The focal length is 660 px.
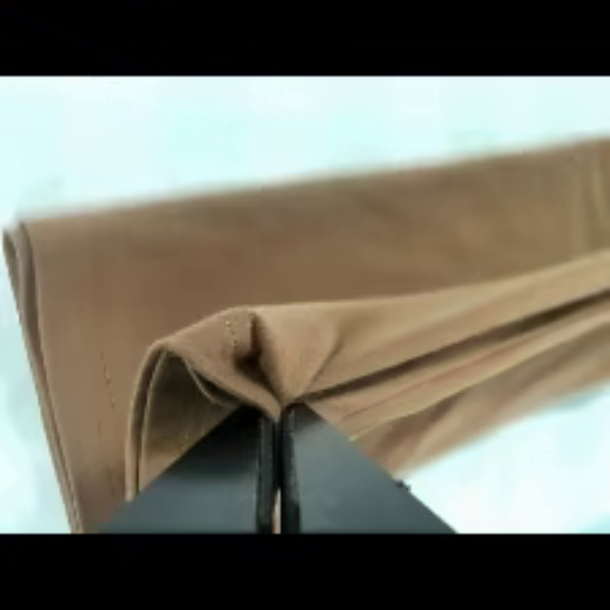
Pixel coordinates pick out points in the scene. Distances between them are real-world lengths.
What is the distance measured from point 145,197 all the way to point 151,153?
0.055 ft

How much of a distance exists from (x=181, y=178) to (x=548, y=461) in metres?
0.269

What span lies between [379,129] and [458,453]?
0.169 m

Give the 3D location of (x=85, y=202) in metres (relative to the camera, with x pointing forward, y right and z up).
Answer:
(0.238, -0.072, 0.041)

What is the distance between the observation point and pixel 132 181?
24.6cm

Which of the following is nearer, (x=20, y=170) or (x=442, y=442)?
(x=20, y=170)

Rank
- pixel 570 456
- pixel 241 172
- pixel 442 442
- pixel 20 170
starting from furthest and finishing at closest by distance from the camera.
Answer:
1. pixel 570 456
2. pixel 442 442
3. pixel 241 172
4. pixel 20 170

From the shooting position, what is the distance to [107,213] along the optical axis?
0.240 metres

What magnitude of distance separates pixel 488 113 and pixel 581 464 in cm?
21.6

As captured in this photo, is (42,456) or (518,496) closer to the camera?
(42,456)

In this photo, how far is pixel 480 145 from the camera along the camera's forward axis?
34.6 cm

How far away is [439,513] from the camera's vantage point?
0.334 meters

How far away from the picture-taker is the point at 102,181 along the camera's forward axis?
0.240 meters

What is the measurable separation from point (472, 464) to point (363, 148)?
0.174 meters

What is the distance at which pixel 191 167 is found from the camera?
0.259 meters

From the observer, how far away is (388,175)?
0.311 m

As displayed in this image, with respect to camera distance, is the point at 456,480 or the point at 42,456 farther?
the point at 456,480

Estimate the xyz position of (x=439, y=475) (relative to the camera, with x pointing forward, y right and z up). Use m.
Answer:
(0.333, 0.079, -0.081)

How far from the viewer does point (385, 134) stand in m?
0.311

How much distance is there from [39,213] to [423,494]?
22.3 cm

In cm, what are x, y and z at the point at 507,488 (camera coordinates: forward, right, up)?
(36.1, 12.4, -9.6)

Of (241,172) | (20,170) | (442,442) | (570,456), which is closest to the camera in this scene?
(20,170)

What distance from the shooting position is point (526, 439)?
0.369 m
